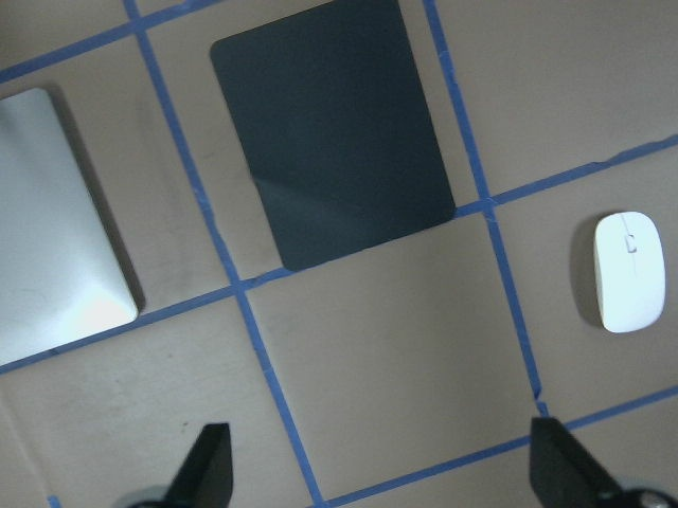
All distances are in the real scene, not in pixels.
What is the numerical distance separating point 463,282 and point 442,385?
0.104 metres

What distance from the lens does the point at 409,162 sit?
0.432m

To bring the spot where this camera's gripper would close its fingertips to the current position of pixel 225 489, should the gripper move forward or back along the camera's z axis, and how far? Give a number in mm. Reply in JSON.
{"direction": "back", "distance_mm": 22}

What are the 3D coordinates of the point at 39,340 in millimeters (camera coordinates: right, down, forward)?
(-277, 81, 441)

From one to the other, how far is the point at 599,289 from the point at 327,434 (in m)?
0.288

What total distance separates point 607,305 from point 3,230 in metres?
0.540

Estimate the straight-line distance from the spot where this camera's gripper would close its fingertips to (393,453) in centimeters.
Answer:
35.5

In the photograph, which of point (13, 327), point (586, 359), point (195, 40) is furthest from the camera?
point (586, 359)

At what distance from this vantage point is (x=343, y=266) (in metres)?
0.448

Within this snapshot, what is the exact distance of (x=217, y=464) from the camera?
0.424 feet

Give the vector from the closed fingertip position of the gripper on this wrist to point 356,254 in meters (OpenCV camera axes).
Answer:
(-0.001, -0.057, 0.287)

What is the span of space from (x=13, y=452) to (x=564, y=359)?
0.538 metres

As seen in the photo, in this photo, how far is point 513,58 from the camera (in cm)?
42.2

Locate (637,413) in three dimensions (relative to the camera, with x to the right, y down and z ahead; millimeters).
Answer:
(290, 162, 485)

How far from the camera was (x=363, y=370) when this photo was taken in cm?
46.7

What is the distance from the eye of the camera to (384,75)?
41.9 cm

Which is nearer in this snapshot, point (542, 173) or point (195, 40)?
point (195, 40)

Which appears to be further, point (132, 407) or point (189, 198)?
point (132, 407)

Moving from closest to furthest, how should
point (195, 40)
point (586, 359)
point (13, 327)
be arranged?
1. point (195, 40)
2. point (13, 327)
3. point (586, 359)

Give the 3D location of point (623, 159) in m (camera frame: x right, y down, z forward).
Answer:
(0.251, -0.083, 0.441)

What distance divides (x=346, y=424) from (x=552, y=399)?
20.3 centimetres

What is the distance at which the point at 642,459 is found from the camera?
0.494 metres

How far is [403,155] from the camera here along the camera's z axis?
0.431m

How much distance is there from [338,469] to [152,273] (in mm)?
261

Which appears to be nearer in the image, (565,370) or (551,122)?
(551,122)

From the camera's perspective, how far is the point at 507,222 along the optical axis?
0.447m

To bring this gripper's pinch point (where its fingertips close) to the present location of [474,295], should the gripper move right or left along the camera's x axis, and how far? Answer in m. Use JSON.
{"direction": "right", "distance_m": 0.109}
